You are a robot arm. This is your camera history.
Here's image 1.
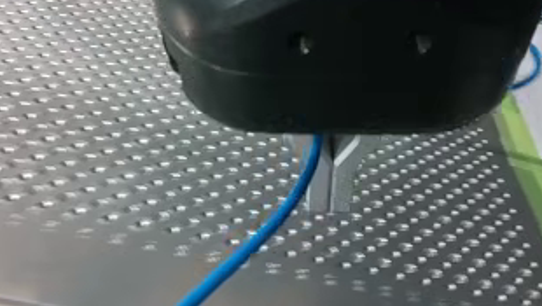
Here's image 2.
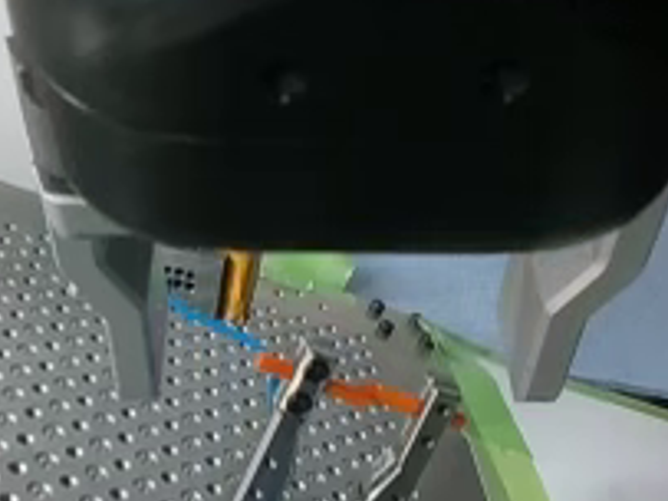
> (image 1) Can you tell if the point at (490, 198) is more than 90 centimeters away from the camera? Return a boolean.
false
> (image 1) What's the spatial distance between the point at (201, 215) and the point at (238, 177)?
approx. 5 centimeters
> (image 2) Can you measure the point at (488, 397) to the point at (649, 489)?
approx. 11 centimeters
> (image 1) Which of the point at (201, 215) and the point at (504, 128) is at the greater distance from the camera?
the point at (504, 128)
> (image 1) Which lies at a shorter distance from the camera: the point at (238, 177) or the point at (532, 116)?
the point at (238, 177)
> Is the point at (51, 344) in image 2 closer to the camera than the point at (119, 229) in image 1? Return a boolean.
false
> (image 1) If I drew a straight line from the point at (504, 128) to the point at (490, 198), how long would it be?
approx. 14 centimeters
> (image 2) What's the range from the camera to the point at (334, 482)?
approx. 45 centimeters
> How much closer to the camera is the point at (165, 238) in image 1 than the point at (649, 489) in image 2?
25 centimeters
